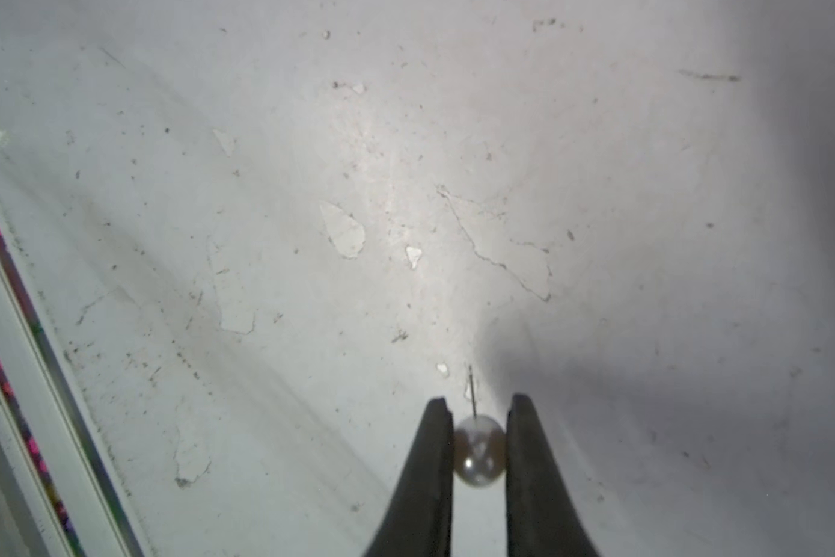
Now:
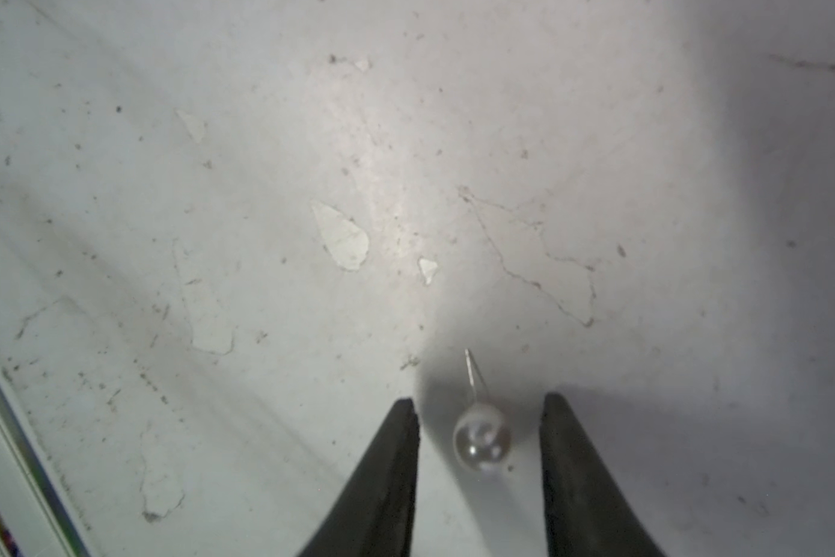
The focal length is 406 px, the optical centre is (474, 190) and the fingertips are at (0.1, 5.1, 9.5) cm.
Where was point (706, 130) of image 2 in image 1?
[633, 133]
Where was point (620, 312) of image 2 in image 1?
[572, 288]
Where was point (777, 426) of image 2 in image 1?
[711, 386]
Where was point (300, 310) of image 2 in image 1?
[309, 293]
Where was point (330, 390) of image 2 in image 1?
[334, 363]
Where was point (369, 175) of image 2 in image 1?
[365, 177]
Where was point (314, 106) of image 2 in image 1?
[321, 123]
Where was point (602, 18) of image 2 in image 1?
[546, 46]
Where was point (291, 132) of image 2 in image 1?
[302, 144]
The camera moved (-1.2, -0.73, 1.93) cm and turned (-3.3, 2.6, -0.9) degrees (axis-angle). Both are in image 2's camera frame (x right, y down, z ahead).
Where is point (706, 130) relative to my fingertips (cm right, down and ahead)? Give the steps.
In image 1: (633, 133)
Lens distortion: small
Without the rotation = (633, 133) rotated by (3.3, -2.6, 0.9) degrees = (615, 112)
Parallax in x = 615 − 706 = -91 px
Pixels from centre = 615 − 474 = 141 px
Depth = (focal length × move right − pixels from centre × move ahead) / parallax = (406 × (-1.2) − 141 × 1.93) / (-91) = (-487.2 − 272.13) / (-91) = -759.33 / (-91) = 8.3 cm
Right of the camera = (x − centre x) × depth / focal length = (706 − 474) × 8.3 / 406 = 4.7 cm
Down from the camera = (y − centre y) × depth / focal length = (130 − 190) × 8.3 / 406 = -1.2 cm
From the fingertips = (right, down, depth) − fingertips = (4.7, -1.2, 8.3) − (0.1, 5.1, 9.5) = (4.6, -6.3, -1.2) cm
Is that point where the fingertips would close? no
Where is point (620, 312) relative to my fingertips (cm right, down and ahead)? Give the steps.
In image 1: (572, 288)
Lens distortion: small
Without the rotation = (572, 288) rotated by (3.3, -2.6, 0.9) degrees = (550, 264)
Parallax in x = 550 − 620 = -70 px
Pixels from centre = 550 − 474 = 76 px
Depth = (focal length × move right − pixels from centre × move ahead) / parallax = (406 × (-1.2) − 76 × 1.93) / (-70) = (-487.2 − 146.68) / (-70) = -633.88 / (-70) = 9.1 cm
Right of the camera ≈ 3.3 cm
Down from the camera ≈ 2.5 cm
From the fingertips = (right, down, depth) − fingertips = (3.3, 2.5, 9.1) − (0.1, 5.1, 9.5) = (3.2, -2.6, -0.4) cm
Is that point where the fingertips would close? no
